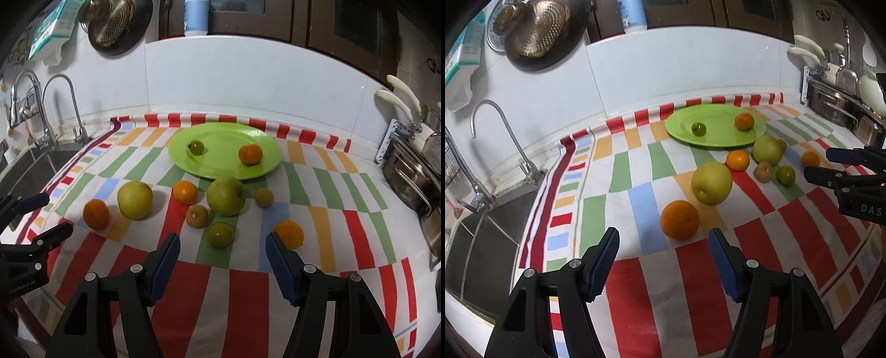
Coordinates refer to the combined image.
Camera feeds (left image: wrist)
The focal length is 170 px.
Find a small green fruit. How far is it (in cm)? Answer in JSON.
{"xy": [196, 147], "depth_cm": 29.9}
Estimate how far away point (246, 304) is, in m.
0.137
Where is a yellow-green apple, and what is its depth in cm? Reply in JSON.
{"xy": [135, 200], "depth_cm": 18.1}
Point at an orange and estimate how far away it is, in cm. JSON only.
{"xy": [250, 154], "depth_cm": 27.0}
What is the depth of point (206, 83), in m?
0.353
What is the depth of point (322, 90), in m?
0.313
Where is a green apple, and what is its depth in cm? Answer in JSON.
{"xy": [226, 196], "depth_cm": 19.3}
